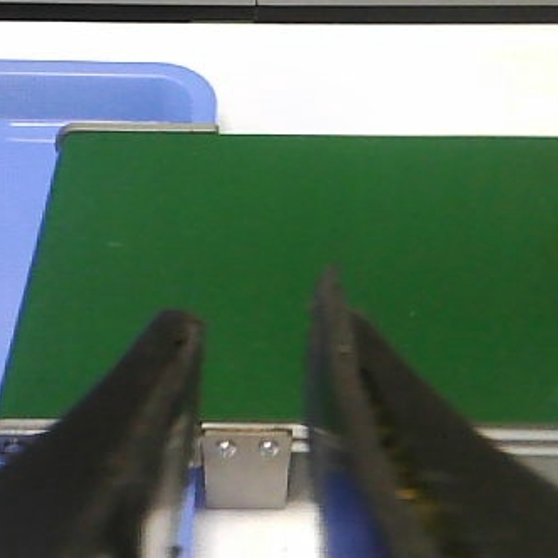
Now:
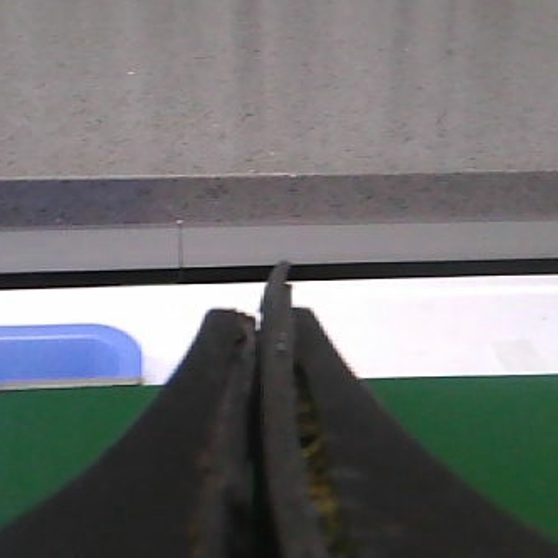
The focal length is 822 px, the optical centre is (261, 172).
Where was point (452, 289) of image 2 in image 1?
[556, 39]
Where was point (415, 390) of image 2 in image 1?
[514, 151]
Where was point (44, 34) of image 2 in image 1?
out of view
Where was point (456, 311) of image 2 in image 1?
out of view
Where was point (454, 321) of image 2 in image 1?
[555, 75]
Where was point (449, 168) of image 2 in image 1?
out of view
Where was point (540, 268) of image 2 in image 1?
out of view
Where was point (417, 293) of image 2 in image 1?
[516, 42]
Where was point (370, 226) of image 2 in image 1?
out of view
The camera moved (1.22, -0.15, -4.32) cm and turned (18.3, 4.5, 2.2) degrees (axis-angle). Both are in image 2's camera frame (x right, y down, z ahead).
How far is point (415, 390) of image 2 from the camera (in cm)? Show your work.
Same point in image 1: (514, 151)
Lens distortion: small
With the camera's turn undone = (514, 151) rotated by (-18.3, -4.5, -2.2) degrees = (458, 409)
Disparity in x = 458 − 415 = 43 px
Pixels from centre = 458 − 261 = 197 px
Depth = (focal length × move right − pixels from centre × move ahead) / disparity = (822 × 1.22 − 197 × (-4.32)) / 43 = (1002.84 − (-851.04)) / 43 = 1853.88 / 43 = 43.1 cm
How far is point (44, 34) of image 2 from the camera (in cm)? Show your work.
Same point in image 1: out of view, so can't triangulate
Depth ≈ 82.0 cm
